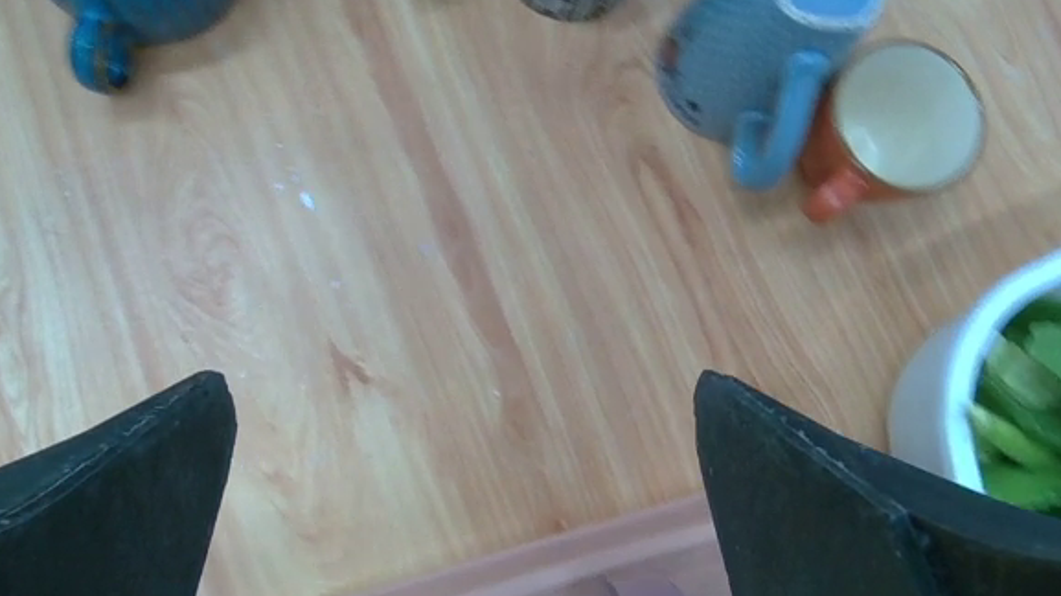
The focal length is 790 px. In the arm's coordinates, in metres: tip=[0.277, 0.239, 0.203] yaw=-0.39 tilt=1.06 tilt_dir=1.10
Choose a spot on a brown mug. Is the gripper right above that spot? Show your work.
Brown mug: pixel (896, 138)
Going straight down, the gripper lands at: (399, 419)
Error right in the image ~ 0.193 m
Error up in the image ~ 0.109 m
Image right, in the arm's axes = (cos(yaw), sin(yaw)) = (cos(-0.39), sin(-0.39)) = (0.925, -0.380)
Image up, in the arm's axes = (-sin(yaw), cos(yaw)) = (0.380, 0.925)
Move = error right * image right + error up * image up = 0.193 * (0.925, -0.380) + 0.109 * (0.380, 0.925) = (0.220, 0.027) m
Goal = tip + move = (0.277, 0.239) + (0.220, 0.027) = (0.497, 0.266) m
Distance to move = sqrt(0.220**2 + 0.027**2) = 0.222 m
Lined up (within 0.02 m)? 0.222 >= 0.02, so no
